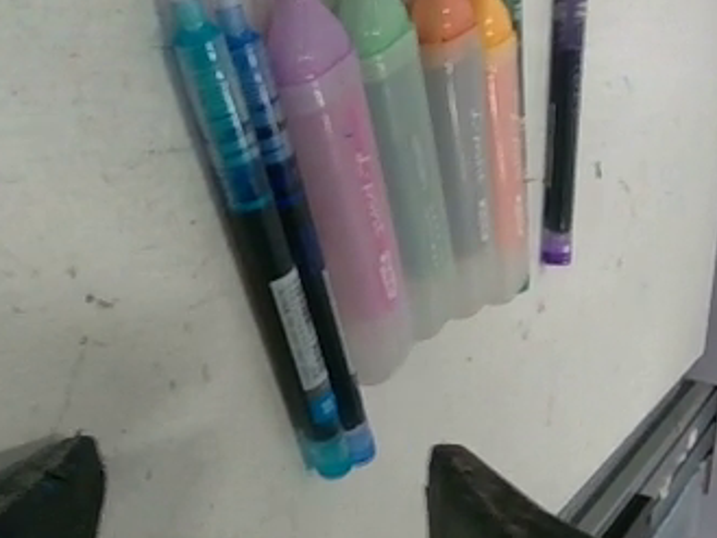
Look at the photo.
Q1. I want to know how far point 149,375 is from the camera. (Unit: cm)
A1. 15.9 cm

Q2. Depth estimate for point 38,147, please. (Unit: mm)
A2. 133 mm

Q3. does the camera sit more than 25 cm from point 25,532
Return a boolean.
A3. false

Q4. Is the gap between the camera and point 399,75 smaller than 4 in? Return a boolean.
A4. false

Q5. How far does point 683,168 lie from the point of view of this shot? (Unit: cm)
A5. 50.0 cm

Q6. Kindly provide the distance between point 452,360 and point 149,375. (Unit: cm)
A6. 13.4 cm

